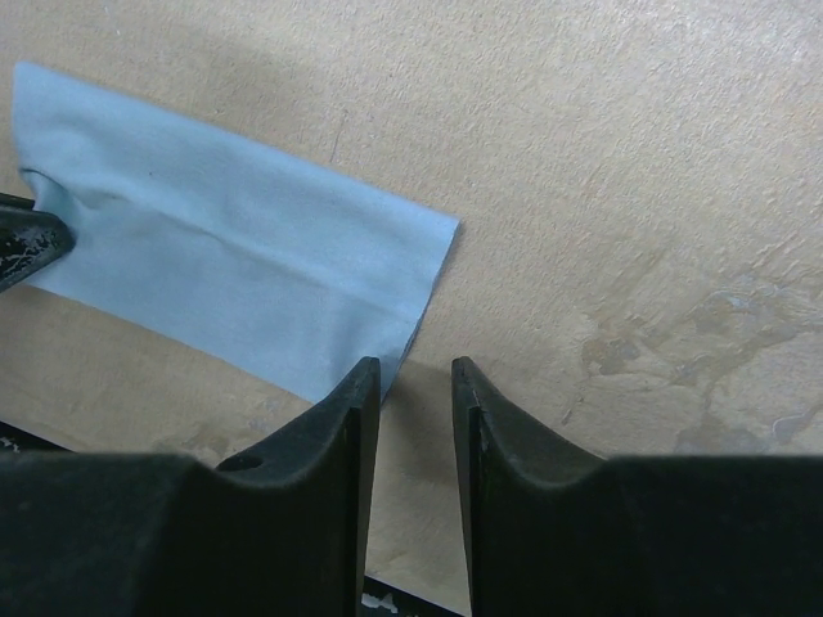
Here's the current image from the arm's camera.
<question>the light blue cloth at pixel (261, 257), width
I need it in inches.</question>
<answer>2.7</answer>
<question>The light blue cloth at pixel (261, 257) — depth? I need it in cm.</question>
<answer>15.4</answer>
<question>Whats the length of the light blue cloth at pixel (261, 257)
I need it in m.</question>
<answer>0.134</answer>
